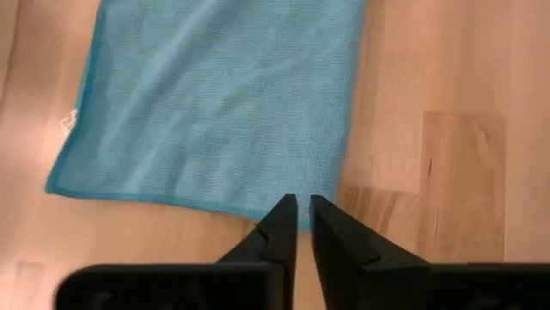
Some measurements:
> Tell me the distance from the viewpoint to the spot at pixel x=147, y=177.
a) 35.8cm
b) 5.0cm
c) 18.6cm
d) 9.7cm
c
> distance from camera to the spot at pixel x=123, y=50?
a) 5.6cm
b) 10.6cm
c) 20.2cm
c
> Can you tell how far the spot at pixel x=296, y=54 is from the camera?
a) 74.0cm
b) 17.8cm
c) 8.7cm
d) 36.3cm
b
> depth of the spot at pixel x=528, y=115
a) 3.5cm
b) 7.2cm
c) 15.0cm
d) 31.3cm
c
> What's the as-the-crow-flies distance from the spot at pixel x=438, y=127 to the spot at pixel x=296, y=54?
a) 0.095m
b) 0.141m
a
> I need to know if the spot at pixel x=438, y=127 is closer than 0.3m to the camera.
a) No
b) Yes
b
